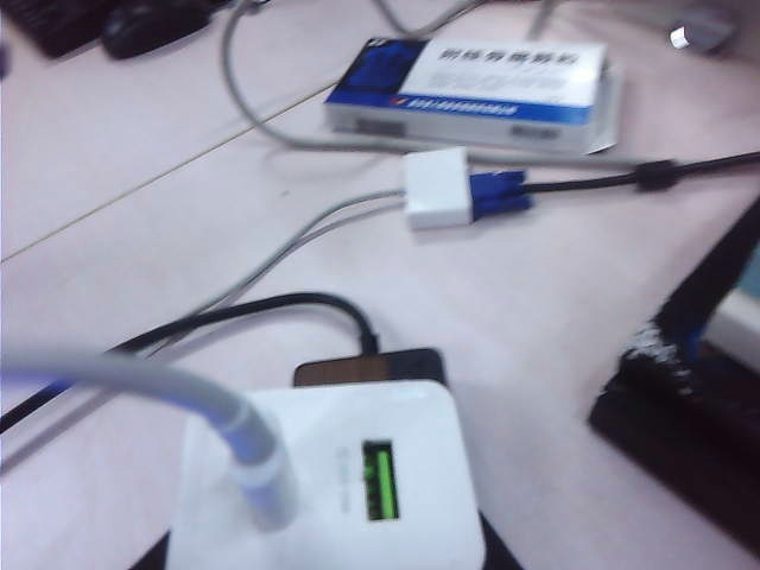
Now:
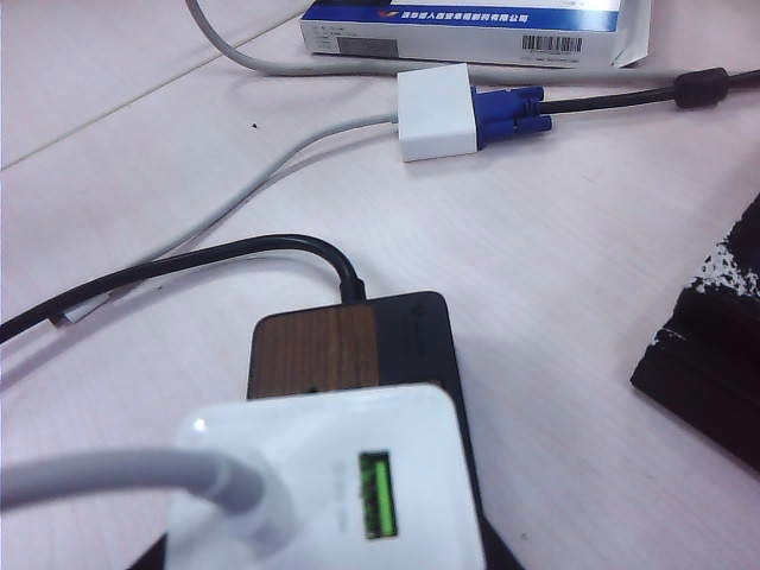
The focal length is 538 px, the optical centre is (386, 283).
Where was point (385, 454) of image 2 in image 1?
moved
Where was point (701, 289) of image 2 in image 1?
[632, 356]
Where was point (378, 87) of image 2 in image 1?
[390, 163]
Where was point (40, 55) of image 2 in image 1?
[92, 119]
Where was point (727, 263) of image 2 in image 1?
[655, 335]
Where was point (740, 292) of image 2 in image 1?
[662, 359]
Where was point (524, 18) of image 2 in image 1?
[511, 110]
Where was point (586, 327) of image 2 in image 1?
[555, 376]
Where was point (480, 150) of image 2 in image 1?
[473, 222]
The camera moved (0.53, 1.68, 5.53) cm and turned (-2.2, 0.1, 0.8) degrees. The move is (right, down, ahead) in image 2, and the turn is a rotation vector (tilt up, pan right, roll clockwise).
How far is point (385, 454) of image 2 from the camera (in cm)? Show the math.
Match in image 1: it moved, so can't triangulate
Depth by eye ≈ 8.1 cm
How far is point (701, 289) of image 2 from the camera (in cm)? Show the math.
Match in image 1: (632, 356)
Lens distortion: small
Corrected for the turn = (632, 356) rotated by (2.2, -0.1, -0.8) degrees = (631, 332)
Disparity in x = 631 - 701 = -70 px
Pixels from centre = 631 - 386 = 245 px
Depth = (focal length * move right - pixels from centre * move ahead) / disparity = (538 * 0.53 - 245 * 5.53) / (-70) = (285.14 - 1354.85) / (-70) = -1069.71 / (-70) = 15.3 cm
